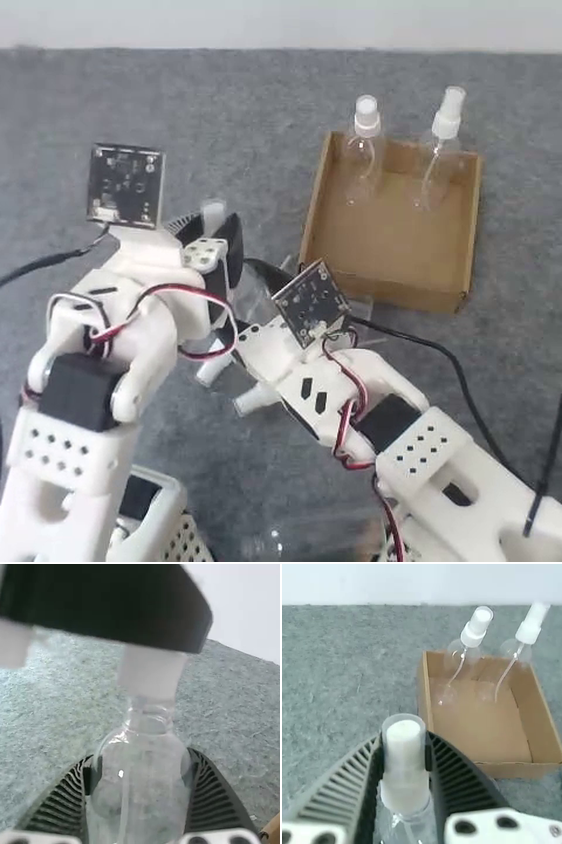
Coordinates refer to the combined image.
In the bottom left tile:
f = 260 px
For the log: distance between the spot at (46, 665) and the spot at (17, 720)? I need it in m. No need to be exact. around 0.11 metres
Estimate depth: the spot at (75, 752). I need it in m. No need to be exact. around 0.27 metres
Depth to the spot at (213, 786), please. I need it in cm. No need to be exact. around 10 centimetres
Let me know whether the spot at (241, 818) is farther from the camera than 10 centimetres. no
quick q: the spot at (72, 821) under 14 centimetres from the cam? yes
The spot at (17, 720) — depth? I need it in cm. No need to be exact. around 31 centimetres
